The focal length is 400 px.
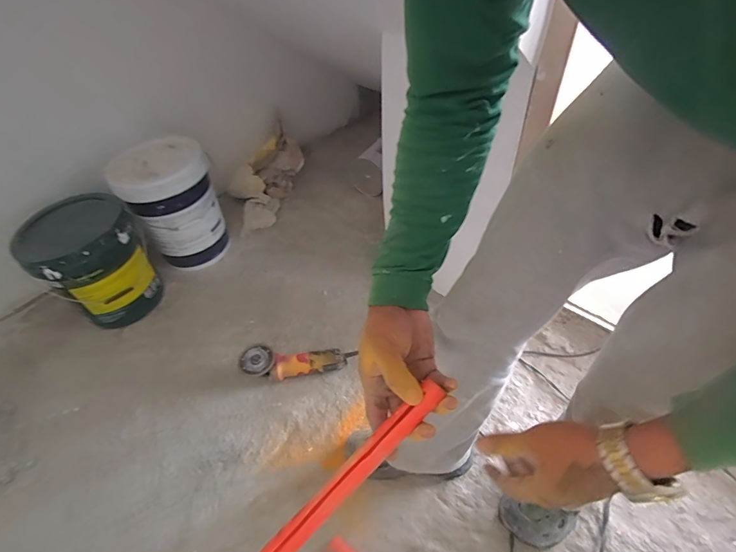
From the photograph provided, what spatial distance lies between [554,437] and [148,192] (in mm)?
1186

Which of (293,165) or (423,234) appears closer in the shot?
(423,234)

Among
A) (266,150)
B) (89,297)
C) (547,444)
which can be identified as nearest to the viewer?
(547,444)

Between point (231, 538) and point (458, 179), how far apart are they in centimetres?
86.1

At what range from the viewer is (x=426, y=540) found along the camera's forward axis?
2.668ft

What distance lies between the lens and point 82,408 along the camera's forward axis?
1056mm

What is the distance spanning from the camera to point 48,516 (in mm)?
869

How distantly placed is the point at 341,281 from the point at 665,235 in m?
0.99

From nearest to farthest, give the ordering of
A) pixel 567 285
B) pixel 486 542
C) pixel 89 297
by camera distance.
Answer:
pixel 567 285 < pixel 486 542 < pixel 89 297

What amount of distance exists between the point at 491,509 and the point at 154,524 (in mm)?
737

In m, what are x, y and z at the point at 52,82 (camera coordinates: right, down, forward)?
(-0.472, -0.289, 0.569)

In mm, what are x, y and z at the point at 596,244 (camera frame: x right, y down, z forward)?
(265, -36, 479)

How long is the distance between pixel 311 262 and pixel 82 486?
89.4 centimetres

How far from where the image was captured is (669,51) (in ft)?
0.80

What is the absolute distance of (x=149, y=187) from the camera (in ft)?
3.71

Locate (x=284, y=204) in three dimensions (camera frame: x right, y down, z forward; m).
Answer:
(-0.353, -0.298, 1.648)

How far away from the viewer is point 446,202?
17.14 inches

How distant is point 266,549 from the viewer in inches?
14.90

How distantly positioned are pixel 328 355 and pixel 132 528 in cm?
58.0

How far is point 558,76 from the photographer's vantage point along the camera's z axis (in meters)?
0.69

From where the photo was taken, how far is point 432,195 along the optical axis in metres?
0.43

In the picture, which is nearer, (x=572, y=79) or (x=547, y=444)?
(x=547, y=444)

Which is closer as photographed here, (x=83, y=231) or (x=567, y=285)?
(x=567, y=285)
